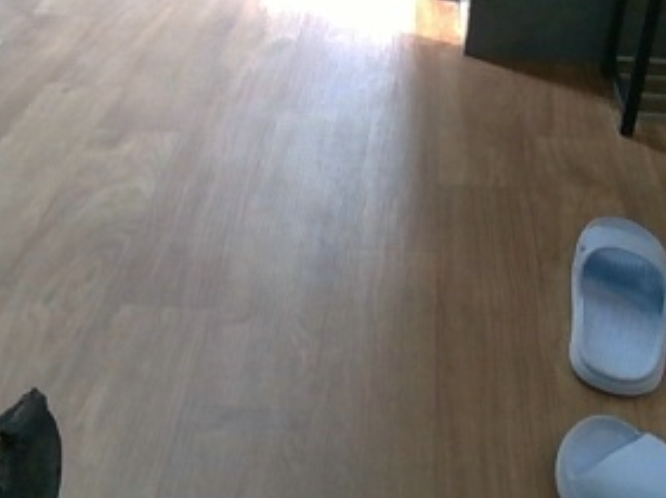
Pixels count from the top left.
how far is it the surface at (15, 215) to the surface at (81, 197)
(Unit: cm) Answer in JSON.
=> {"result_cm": 7.5}
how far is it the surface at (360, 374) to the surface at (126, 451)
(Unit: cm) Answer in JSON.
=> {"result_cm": 20.9}
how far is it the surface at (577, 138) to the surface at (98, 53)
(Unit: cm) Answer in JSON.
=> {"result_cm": 71.3}
